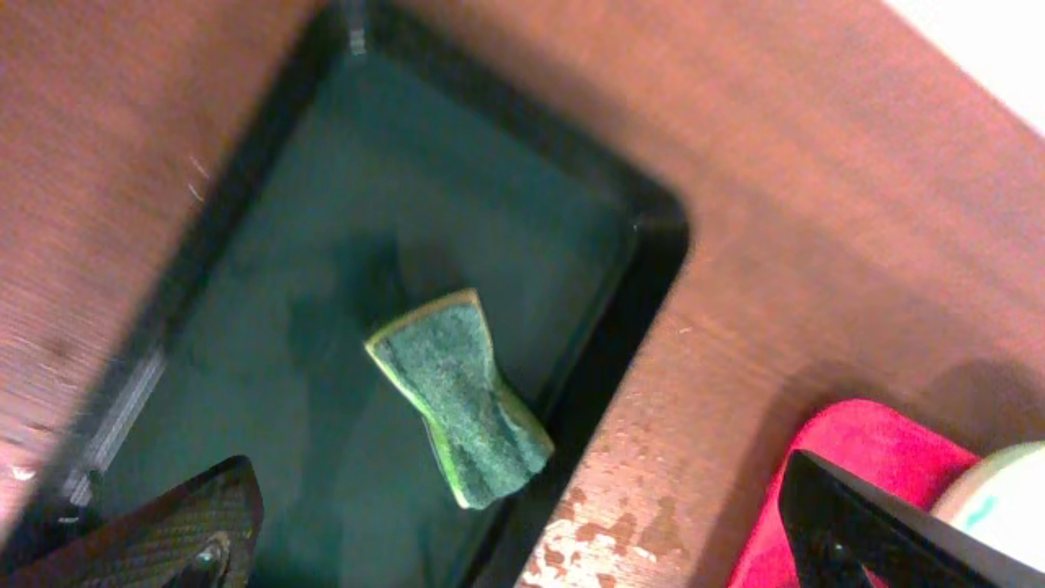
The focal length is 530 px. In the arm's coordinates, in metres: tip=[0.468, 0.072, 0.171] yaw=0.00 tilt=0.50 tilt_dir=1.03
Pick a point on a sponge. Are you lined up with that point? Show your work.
Sponge: pixel (430, 350)
Where the gripper would land: (434, 363)
Gap right in the image ≈ -0.003 m
Gap up in the image ≈ 0.006 m
Image right, in the arm's axes = (cos(yaw), sin(yaw)) = (cos(0.00), sin(0.00)) = (1.000, 0.000)
Image up, in the arm's axes = (-sin(yaw), cos(yaw)) = (0.000, 1.000)
Move = gap right × image right + gap up × image up = -0.003 × (1.000, 0.000) + 0.006 × (0.000, 1.000) = (-0.003, 0.006) m
New position = tip + move = (0.468, 0.072) + (-0.003, 0.006) = (0.465, 0.078) m
Distance to move = √((-0.003)² + 0.006²) = 0.007 m
Lined up (within 0.02 m)? 0.007 < 0.02, so yes
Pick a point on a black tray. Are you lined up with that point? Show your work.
Black tray: pixel (412, 187)
Where the gripper would land: (434, 363)
Gap right in the image ≈ -0.009 m
Gap up in the image ≈ 0.080 m
Image right, in the arm's axes = (cos(yaw), sin(yaw)) = (cos(0.00), sin(0.00)) = (1.000, 0.000)
Image up, in the arm's axes = (-sin(yaw), cos(yaw)) = (0.000, 1.000)
Move = gap right × image right + gap up × image up = -0.009 × (1.000, 0.000) + 0.080 × (0.000, 1.000) = (-0.009, 0.080) m
New position = tip + move = (0.468, 0.072) + (-0.009, 0.080) = (0.459, 0.152) m
Distance to move = √((-0.009)² + 0.080²) = 0.081 m
Lined up (within 0.02 m)? 0.081 ≥ 0.02, so no
